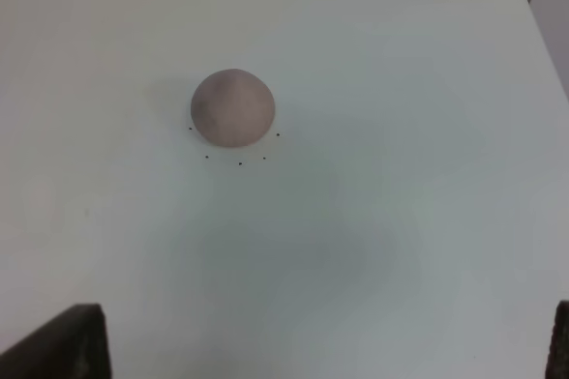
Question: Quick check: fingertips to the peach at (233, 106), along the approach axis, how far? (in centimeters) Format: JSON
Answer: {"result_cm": 35.4}

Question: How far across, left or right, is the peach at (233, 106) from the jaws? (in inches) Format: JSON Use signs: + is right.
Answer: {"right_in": -2.4}

